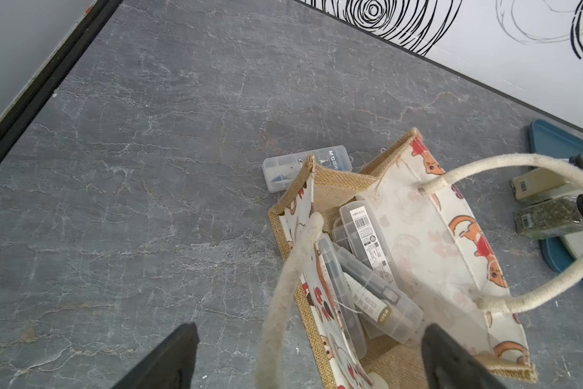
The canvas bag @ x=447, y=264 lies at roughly 27.4 centimeters from the camera.
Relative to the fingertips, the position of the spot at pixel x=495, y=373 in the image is lower.
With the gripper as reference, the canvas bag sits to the right.
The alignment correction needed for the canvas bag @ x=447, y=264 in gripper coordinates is 14.2 centimeters right and 10.6 centimeters down.
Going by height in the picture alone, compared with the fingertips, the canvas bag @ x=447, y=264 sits higher.
